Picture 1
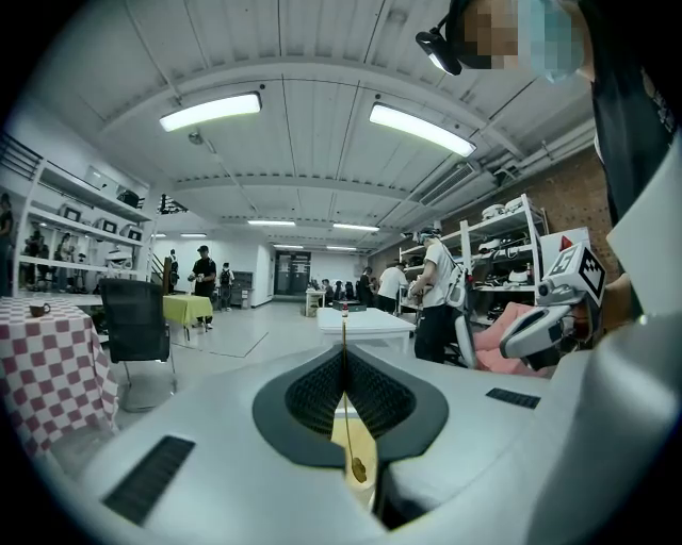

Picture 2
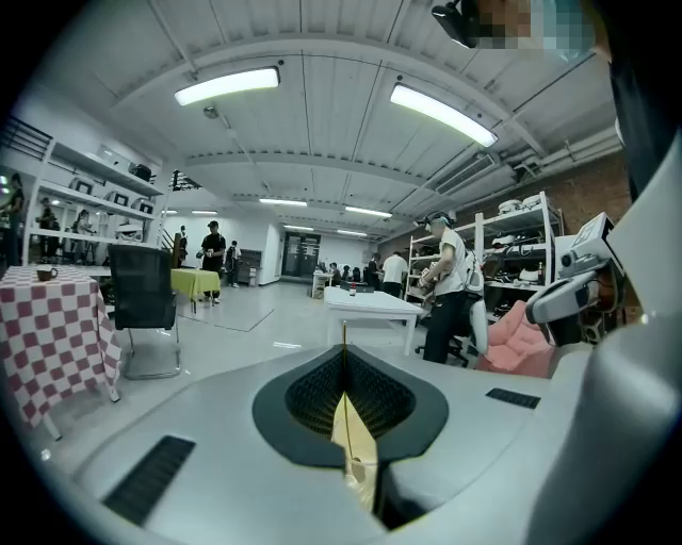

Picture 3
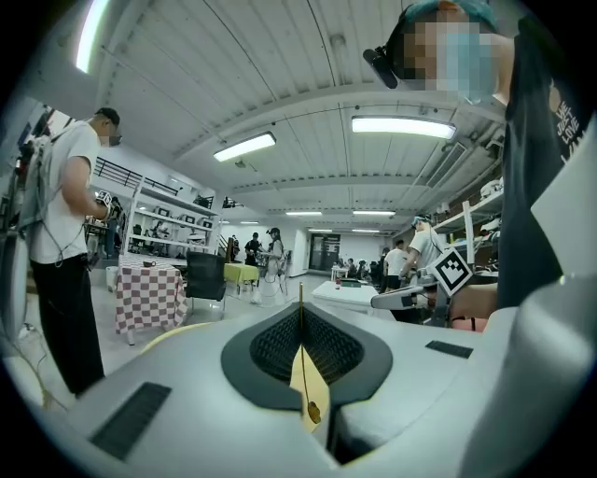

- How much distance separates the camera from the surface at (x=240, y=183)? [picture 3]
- Somewhere near 3.86 m.
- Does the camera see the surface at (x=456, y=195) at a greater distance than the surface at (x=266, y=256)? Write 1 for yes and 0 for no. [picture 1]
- 0
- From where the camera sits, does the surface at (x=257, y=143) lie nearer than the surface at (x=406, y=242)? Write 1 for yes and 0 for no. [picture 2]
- 1
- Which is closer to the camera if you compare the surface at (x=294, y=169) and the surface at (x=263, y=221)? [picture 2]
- That would be the surface at (x=294, y=169).
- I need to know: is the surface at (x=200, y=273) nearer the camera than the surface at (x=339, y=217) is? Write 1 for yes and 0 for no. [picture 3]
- 1
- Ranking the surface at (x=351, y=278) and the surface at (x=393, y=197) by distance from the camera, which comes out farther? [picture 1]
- Probably the surface at (x=351, y=278).
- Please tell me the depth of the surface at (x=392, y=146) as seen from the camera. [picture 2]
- Around 2.13 m.
